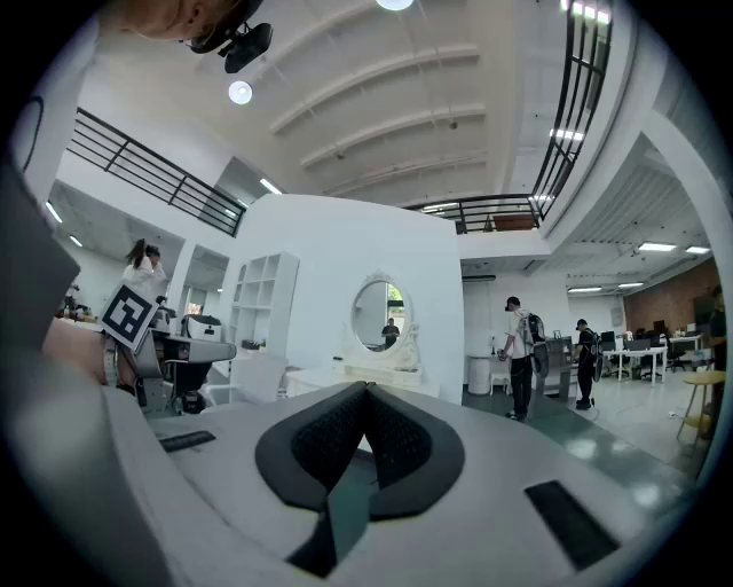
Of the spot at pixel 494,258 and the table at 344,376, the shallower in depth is the table at 344,376.
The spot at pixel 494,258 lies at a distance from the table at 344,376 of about 2.9 m.
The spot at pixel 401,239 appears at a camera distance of 1.5 m.
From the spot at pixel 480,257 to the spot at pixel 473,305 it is 1.4 m.
